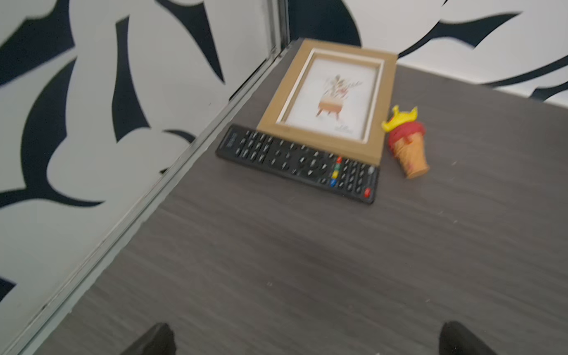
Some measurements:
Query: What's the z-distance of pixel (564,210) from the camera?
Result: 0.270 m or so.
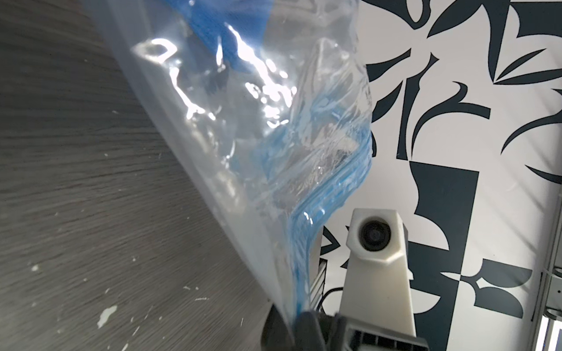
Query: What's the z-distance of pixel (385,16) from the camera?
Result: 0.620 m or so.
